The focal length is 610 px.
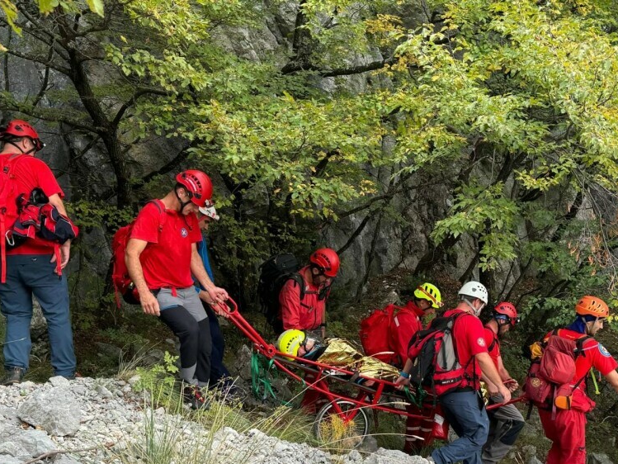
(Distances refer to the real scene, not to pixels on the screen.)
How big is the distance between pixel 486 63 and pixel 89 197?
6.98m

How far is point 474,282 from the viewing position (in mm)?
5994

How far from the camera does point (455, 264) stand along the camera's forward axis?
50.3 feet

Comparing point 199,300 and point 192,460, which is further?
point 199,300

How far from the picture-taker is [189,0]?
7352 millimetres

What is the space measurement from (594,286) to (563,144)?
9.03 feet

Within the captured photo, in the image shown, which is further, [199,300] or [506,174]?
[506,174]

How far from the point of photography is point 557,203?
9.77m

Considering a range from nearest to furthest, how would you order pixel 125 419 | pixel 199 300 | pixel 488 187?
pixel 125 419 → pixel 199 300 → pixel 488 187

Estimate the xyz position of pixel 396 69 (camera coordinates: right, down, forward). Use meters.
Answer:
(1.18, -2.20, 8.35)

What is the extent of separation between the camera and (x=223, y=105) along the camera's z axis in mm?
6974

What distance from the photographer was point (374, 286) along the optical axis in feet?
46.2

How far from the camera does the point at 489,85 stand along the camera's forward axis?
8.98m

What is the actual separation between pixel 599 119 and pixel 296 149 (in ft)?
9.92

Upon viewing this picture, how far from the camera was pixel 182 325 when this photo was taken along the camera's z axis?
5.25m

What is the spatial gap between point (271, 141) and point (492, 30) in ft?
14.5

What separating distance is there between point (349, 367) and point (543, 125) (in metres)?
3.27

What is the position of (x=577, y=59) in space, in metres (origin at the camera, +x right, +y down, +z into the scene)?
(2.64, -1.70, 6.10)

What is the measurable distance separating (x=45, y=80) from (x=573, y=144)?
24.0 ft

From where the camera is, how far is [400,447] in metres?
7.76

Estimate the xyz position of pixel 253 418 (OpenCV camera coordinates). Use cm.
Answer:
(-55, 183, 603)

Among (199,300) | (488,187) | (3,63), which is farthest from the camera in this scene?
(3,63)

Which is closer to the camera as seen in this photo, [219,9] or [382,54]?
[219,9]
